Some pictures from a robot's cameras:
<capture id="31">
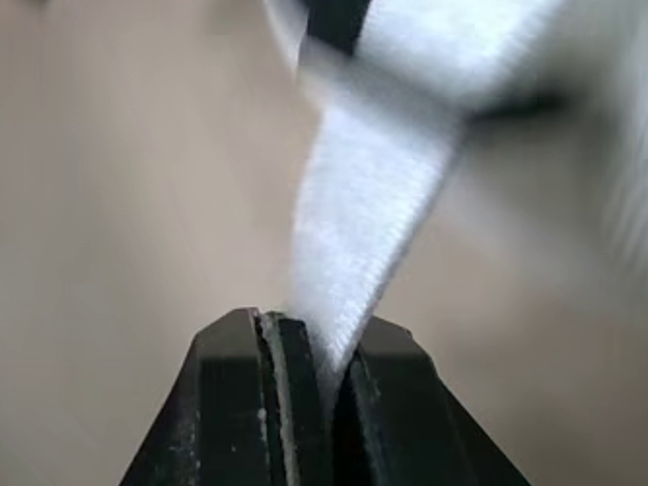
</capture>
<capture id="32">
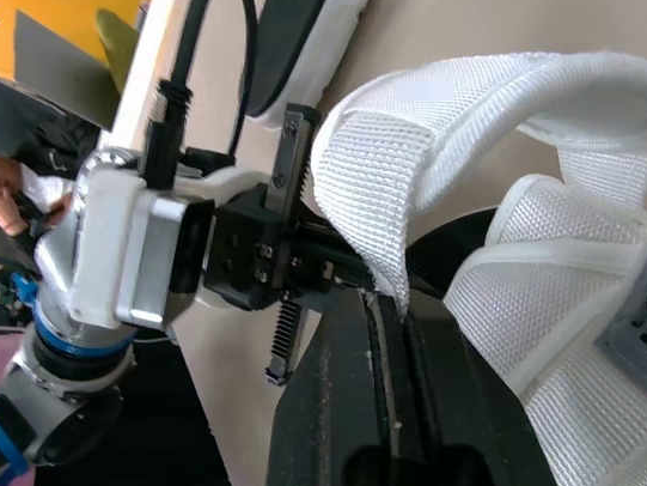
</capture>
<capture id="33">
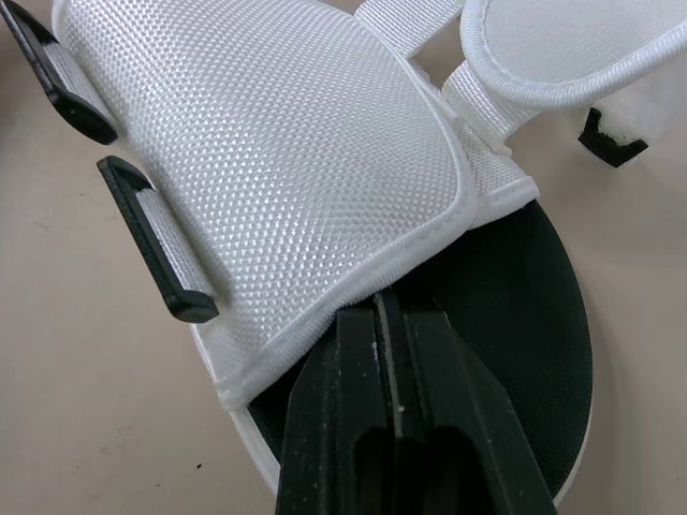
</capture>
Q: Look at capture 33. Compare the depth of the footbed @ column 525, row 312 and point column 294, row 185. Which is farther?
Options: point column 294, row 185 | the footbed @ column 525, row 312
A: the footbed @ column 525, row 312
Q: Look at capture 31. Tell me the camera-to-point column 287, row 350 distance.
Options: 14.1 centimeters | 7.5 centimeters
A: 7.5 centimeters
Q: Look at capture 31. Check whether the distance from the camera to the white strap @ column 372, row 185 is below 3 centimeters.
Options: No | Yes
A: No
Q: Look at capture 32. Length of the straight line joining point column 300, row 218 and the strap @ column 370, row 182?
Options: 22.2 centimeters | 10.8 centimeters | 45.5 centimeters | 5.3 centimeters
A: 10.8 centimeters
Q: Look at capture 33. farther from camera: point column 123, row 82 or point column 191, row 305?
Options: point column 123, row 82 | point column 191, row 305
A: point column 123, row 82
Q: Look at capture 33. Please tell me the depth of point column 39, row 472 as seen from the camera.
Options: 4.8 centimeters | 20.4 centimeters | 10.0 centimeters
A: 10.0 centimeters
